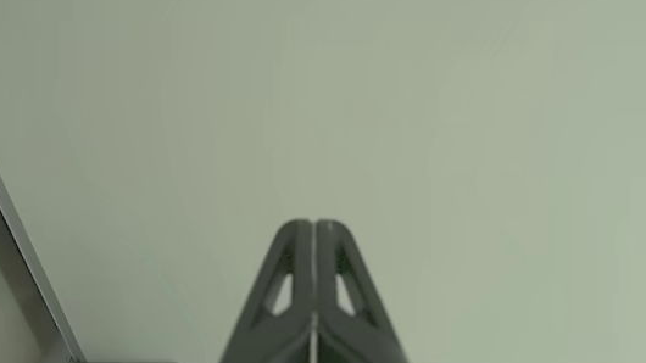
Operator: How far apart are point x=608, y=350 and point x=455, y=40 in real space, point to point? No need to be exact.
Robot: It's about 0.50 metres.
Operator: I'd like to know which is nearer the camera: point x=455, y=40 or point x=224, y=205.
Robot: point x=455, y=40
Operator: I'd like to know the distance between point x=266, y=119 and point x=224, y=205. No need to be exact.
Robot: Looks like 0.13 metres.
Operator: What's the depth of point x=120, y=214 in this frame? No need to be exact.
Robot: Its depth is about 0.71 metres.
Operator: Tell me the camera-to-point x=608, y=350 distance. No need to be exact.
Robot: About 0.79 metres.
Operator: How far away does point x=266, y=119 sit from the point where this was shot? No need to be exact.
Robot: Roughly 0.63 metres from the viewpoint.
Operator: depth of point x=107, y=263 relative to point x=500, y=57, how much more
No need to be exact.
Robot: Close to 0.18 metres.
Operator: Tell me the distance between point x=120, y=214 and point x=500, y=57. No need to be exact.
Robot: approx 0.47 metres
